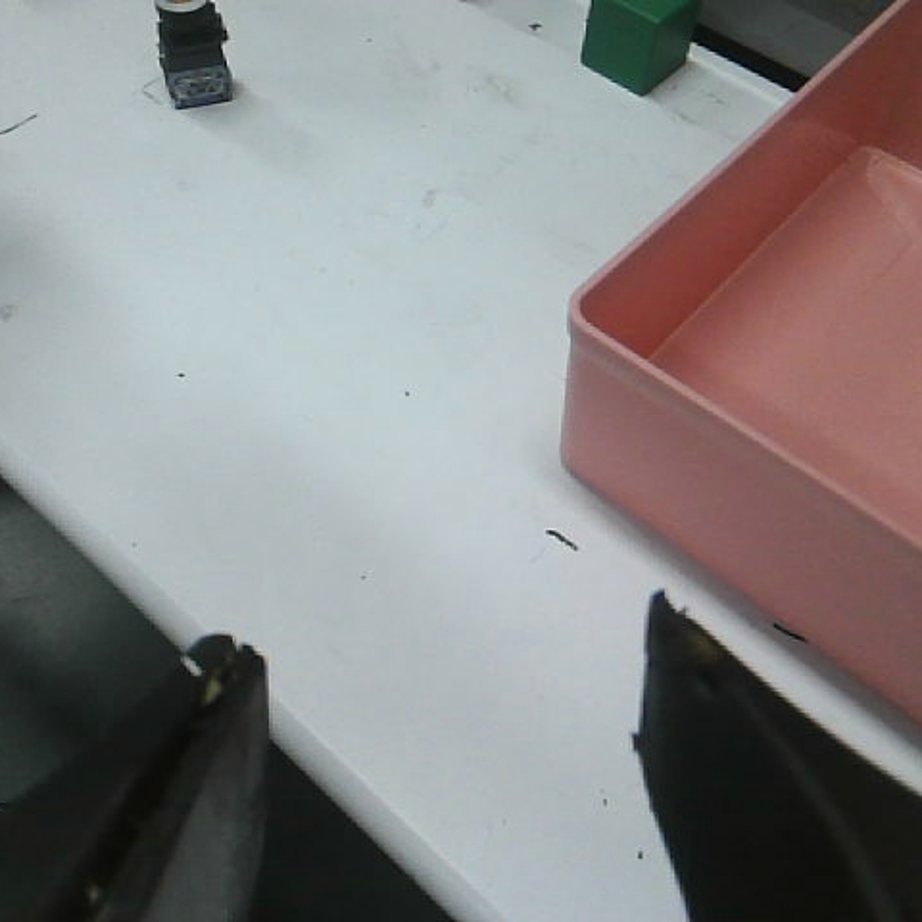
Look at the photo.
- Is the pink bin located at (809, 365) left or right of the robot hand?
= right
- How far forward along the approach axis does the pink bin sit relative to the gripper's fingertips in cm? Number only.
= 34.3
